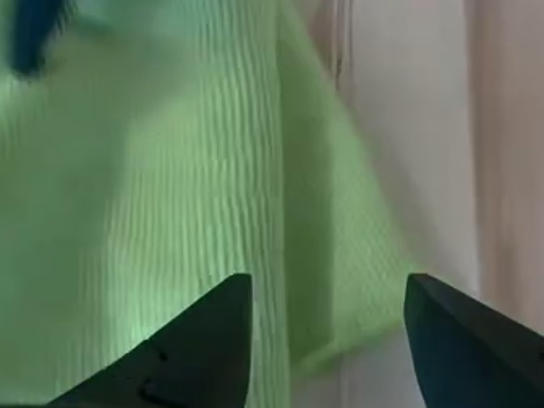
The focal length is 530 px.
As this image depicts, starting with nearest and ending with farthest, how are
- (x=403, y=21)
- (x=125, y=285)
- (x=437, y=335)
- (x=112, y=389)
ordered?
(x=112, y=389)
(x=437, y=335)
(x=125, y=285)
(x=403, y=21)

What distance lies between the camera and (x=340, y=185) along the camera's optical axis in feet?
0.485

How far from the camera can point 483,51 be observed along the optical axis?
0.555ft

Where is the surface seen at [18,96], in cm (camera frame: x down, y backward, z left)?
(-3.1, -15.3, 7.3)

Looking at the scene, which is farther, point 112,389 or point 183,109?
point 183,109

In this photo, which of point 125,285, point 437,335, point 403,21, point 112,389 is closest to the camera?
point 112,389

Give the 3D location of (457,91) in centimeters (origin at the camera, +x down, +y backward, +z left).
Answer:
(-3.6, -16.5, -5.9)

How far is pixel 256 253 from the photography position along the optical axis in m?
0.134

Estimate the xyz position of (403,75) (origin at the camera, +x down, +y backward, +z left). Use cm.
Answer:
(-4.1, -16.5, -4.2)

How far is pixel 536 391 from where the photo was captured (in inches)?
2.37

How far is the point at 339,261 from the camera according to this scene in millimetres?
143

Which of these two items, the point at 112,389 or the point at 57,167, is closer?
the point at 112,389

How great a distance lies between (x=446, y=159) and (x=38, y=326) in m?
0.126

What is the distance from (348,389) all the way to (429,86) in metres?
0.095

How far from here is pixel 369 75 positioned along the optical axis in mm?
165

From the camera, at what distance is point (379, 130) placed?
6.30 inches

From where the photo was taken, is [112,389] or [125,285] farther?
[125,285]

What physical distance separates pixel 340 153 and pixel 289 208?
0.072 feet

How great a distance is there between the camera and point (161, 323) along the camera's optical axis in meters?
0.135

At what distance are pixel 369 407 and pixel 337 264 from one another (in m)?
0.039

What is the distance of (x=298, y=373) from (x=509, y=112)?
0.104 metres

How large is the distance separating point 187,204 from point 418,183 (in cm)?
6.9

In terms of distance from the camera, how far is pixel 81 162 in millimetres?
153
